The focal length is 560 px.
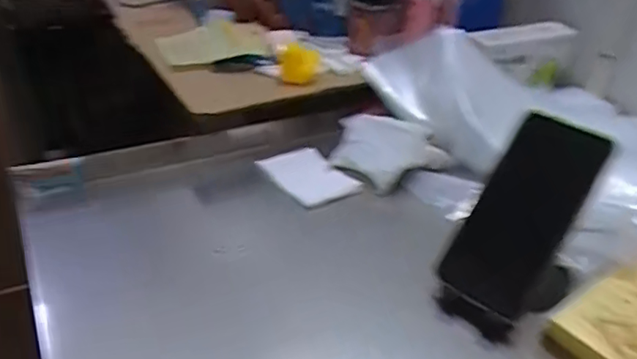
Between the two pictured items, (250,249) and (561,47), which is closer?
(250,249)

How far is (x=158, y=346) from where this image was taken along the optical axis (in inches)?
24.70

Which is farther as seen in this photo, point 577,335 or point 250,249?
point 250,249

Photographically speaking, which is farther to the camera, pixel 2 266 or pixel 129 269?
pixel 2 266

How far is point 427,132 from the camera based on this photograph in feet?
2.113

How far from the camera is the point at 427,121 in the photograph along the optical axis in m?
0.647

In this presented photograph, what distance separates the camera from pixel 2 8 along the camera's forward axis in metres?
1.060

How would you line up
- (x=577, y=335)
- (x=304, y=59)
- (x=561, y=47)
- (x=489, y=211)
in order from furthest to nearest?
(x=561, y=47) → (x=304, y=59) → (x=489, y=211) → (x=577, y=335)

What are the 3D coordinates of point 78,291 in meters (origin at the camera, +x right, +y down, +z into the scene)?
(-0.249, 0.117, 0.581)

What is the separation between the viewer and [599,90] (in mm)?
769

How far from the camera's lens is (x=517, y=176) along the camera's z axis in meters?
0.448

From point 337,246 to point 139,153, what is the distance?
24.1cm

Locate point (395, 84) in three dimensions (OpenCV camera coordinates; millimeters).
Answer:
(91, -113, 665)

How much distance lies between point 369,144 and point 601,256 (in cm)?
25.7

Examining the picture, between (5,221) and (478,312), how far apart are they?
0.729 m

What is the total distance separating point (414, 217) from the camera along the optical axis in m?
0.567

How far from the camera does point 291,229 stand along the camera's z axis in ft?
1.820

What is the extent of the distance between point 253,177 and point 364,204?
0.421 ft

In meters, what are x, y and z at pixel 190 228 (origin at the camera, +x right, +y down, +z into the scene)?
(-0.124, 0.048, 0.543)

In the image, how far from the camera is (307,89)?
0.666 m

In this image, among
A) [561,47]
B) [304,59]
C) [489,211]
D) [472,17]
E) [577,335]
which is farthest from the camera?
[472,17]

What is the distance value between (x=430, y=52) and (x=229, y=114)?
239 millimetres

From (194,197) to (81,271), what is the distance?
13.7cm
